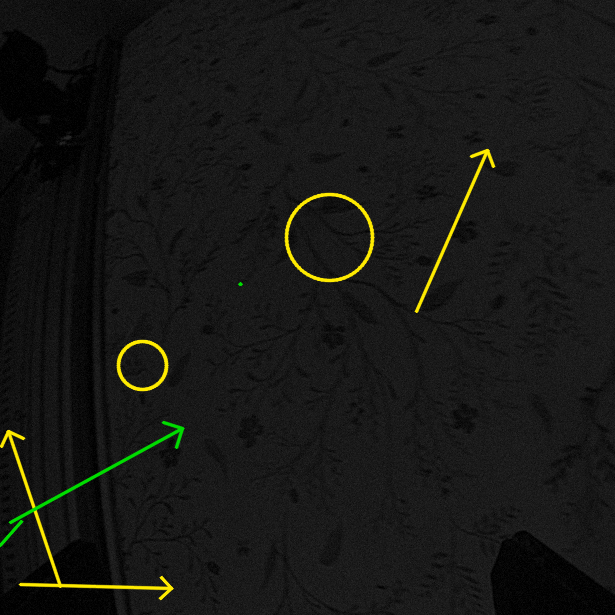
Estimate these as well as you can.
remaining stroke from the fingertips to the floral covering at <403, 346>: 15.7 cm
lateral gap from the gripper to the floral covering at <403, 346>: right: 5.7 cm
